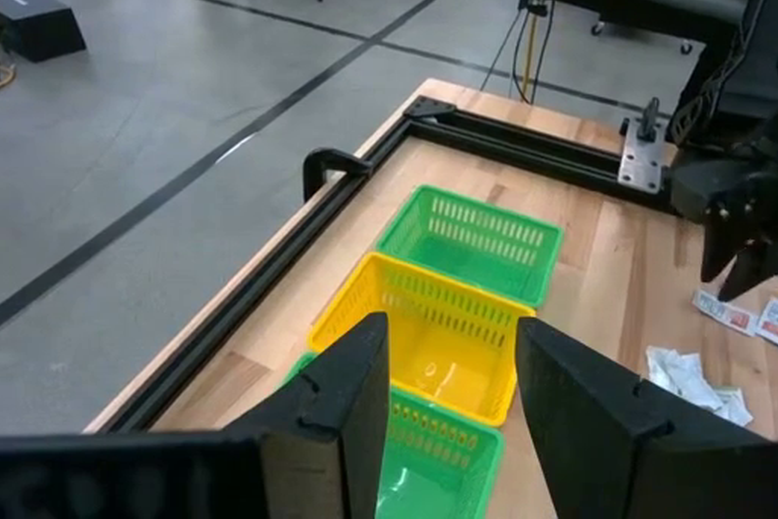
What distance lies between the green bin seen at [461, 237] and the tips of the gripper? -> About 415 millimeters.
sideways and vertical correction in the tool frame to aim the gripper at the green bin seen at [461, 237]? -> Right 39 millimeters and down 110 millimeters.
